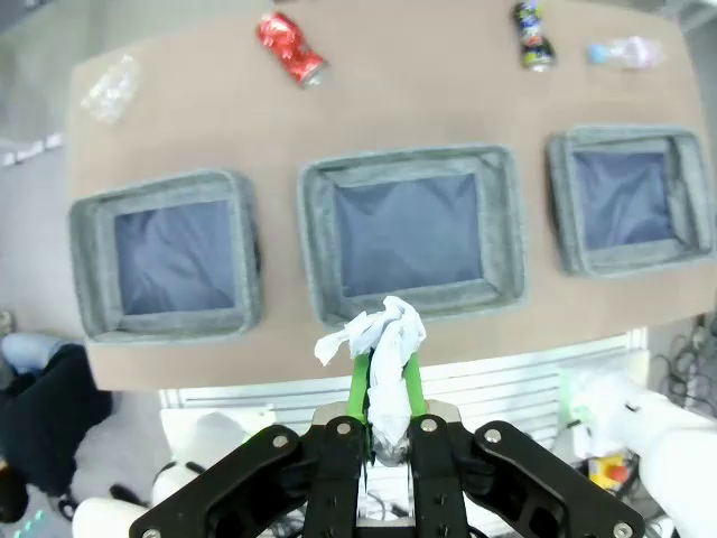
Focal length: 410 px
Between the surface at (126, 396) and the crumpled white paper ball at (380, 342), what's the distance? Tell me briefly.
Answer: Just about 1.753 metres.
I need to know: is the surface at (614, 281) over 0.2 metres from the camera? Write 1 for yes and 0 for no.
Answer: 1
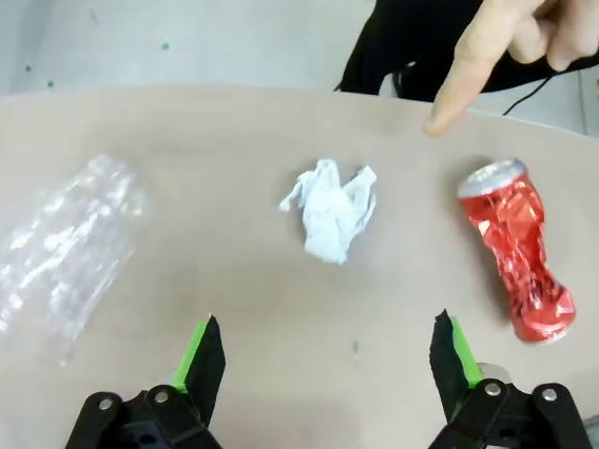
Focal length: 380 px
Between the red can at (516, 253) and the surface at (186, 182), what's the distance? Tell me briefly.
Answer: Just about 0.222 metres.
I need to know: is the surface at (236, 446) over 0.48 metres from the camera? Write 1 for yes and 0 for no.
Answer: 0
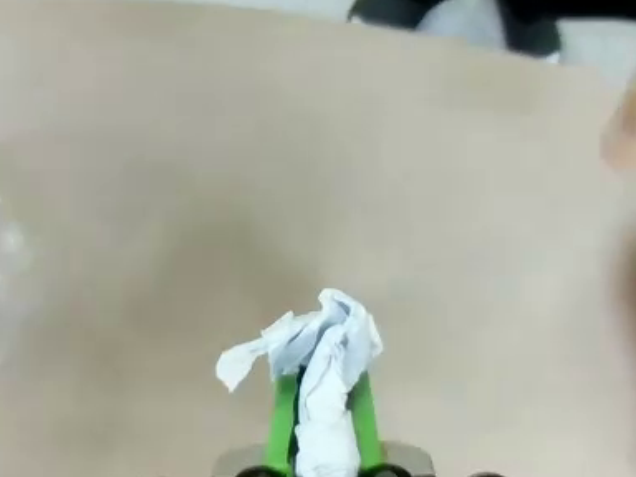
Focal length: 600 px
Between the desk at (118, 183) and the surface at (390, 476), what's the distance? Tell me briefly.
Answer: Just about 0.117 metres.
I need to know: is the desk at (118, 183) over 0.27 metres from the camera? Write 1 for yes and 0 for no.
Answer: 0
